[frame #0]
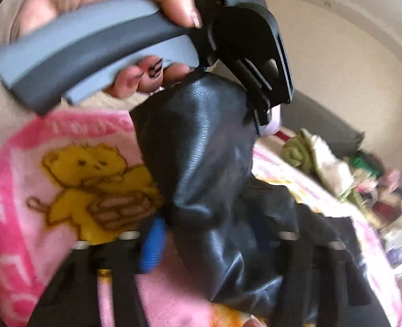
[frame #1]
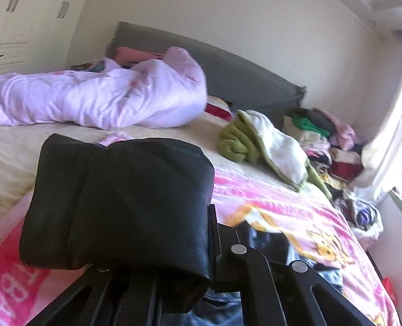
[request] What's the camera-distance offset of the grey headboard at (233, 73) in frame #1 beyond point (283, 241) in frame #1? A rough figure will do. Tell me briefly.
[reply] Something like 139 cm.
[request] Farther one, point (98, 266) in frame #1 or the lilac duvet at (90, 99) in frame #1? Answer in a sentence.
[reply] The lilac duvet at (90, 99) in frame #1 is further.
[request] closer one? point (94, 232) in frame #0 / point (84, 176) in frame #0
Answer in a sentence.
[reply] That's point (94, 232) in frame #0.
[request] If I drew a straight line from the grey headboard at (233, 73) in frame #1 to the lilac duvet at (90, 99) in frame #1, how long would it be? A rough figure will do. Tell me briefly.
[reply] 156 cm
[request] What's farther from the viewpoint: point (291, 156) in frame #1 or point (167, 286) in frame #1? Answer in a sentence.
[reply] Point (291, 156) in frame #1 is the farther one.
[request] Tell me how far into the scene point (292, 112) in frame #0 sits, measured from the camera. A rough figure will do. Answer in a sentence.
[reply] The camera is 180 cm from point (292, 112) in frame #0.
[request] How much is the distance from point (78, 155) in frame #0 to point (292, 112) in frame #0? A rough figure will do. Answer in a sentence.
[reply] It's about 212 cm.
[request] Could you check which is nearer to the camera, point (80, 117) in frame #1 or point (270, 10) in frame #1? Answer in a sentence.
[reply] Point (80, 117) in frame #1 is nearer.
